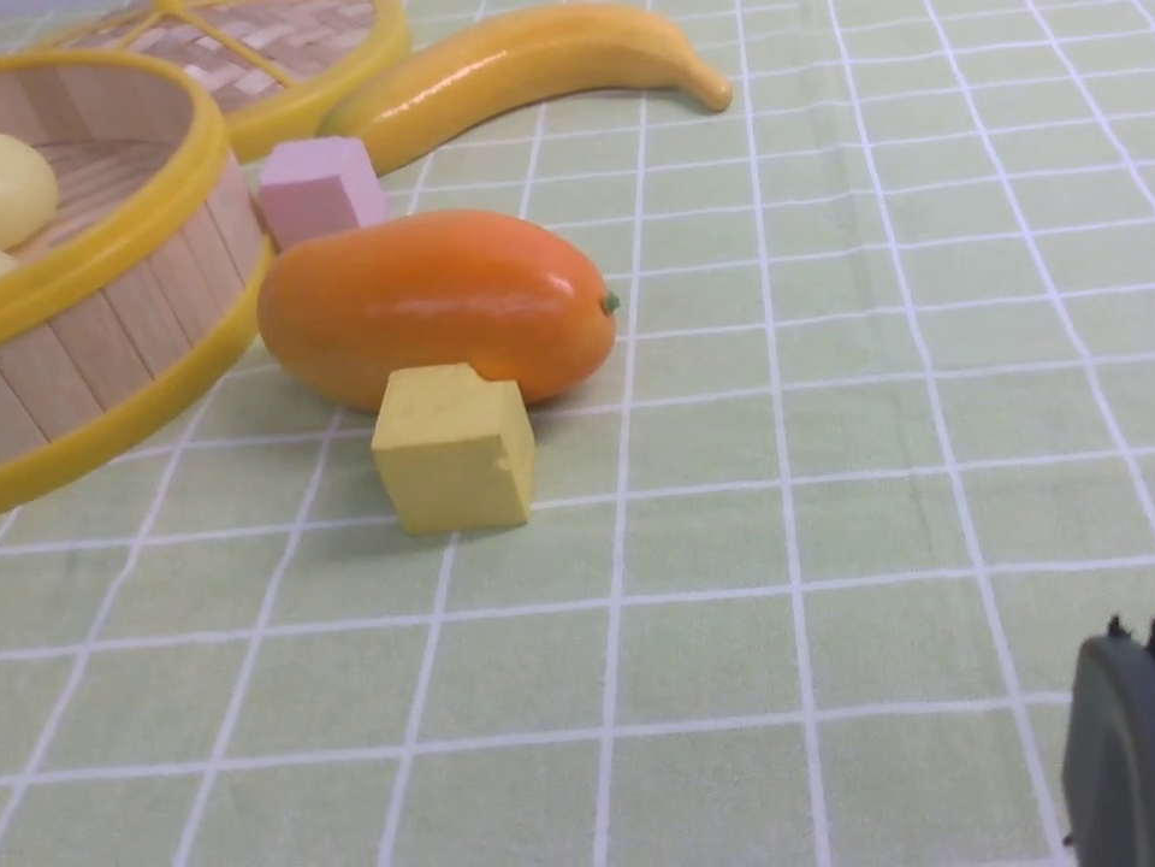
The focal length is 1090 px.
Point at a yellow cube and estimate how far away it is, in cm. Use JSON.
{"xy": [455, 429], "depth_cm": 28.4}
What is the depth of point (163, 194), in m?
0.34
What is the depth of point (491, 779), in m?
0.25
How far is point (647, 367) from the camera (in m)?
0.35
